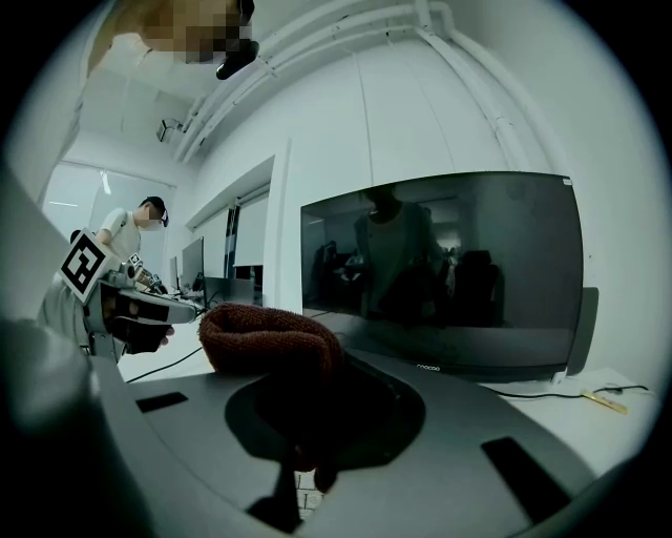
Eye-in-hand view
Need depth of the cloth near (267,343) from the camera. Roughly 6.9 centimetres.
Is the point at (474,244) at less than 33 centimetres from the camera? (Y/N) Y
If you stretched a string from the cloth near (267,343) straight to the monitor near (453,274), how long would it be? Just about 28.1 centimetres.
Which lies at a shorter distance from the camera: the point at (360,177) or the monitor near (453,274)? Should be the monitor near (453,274).
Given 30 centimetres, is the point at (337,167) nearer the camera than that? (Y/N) N
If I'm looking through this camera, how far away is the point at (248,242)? 122.1 centimetres from the camera.
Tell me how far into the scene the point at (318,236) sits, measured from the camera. I'd estimate 37.0 centimetres.
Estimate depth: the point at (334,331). It's roughly 35.4 centimetres from the lens.
